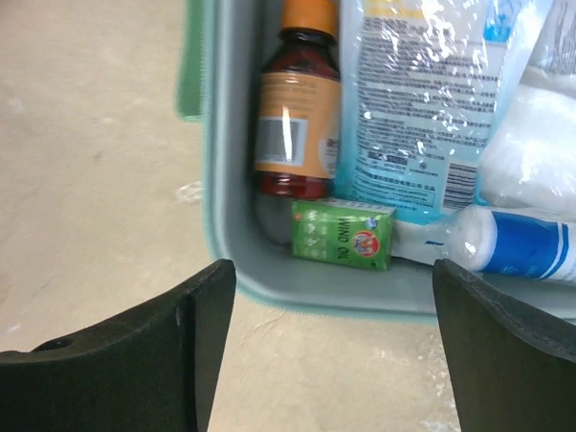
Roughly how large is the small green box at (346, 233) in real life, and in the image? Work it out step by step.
Physical span ~ 5.3 cm
Endpoints: (294, 226), (390, 239)
Span in pixels = sqrt((390 - 294)**2 + (239 - 226)**2) = 97 px
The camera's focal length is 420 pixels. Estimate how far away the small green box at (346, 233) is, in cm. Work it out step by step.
Distance = focal length * physical span / span in pixels = 420 * 5.3 / 97 = 22.9 cm
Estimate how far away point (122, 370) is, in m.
0.07
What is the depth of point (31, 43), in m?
0.24
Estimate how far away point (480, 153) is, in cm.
19.5
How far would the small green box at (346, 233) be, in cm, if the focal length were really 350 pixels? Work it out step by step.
Distance = focal length * physical span / span in pixels = 350 * 5.3 / 97 = 19.1 cm
